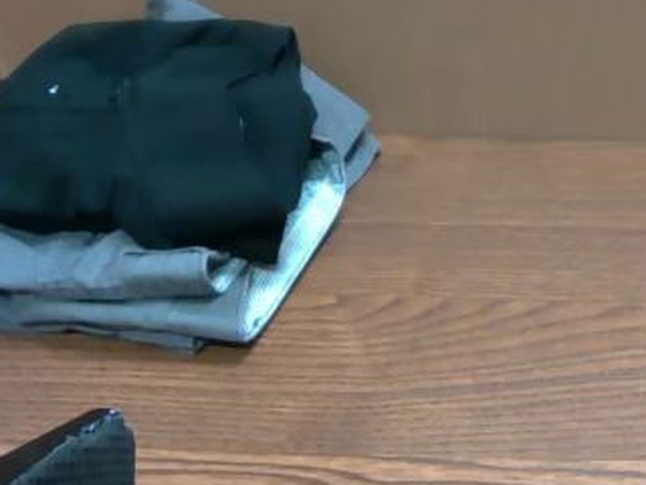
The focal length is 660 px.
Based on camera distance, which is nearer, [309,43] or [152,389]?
[152,389]

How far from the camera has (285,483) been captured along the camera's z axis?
0.985 feet

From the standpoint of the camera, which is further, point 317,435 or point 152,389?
point 152,389

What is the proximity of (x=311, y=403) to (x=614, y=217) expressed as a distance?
26.9 centimetres

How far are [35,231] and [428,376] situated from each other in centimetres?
23.7

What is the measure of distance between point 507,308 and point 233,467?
0.177 metres

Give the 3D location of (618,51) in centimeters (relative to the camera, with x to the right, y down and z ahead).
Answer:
(25.4, -16.5, 52.6)

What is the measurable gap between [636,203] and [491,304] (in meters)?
0.175

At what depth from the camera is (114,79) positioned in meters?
0.443

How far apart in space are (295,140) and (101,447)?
33.1cm

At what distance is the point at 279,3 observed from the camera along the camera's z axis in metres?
0.565

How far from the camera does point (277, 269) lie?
1.357 ft

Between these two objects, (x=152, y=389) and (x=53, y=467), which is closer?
(x=53, y=467)

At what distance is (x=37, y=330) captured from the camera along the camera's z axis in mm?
401

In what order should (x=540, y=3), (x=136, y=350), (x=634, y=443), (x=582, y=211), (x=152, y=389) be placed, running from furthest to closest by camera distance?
(x=540, y=3)
(x=582, y=211)
(x=136, y=350)
(x=152, y=389)
(x=634, y=443)

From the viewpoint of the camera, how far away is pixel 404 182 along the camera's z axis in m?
0.532

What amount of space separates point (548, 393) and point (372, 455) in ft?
0.311

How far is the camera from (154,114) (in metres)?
0.410

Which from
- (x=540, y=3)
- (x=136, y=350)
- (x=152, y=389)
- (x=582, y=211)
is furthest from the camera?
(x=540, y=3)

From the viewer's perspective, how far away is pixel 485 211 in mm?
483

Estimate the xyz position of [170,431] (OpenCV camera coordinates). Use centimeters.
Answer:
(-7.0, 9.0, 33.5)

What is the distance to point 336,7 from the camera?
55.7 cm

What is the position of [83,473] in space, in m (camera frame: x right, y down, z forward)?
(-0.030, 0.029, 0.091)
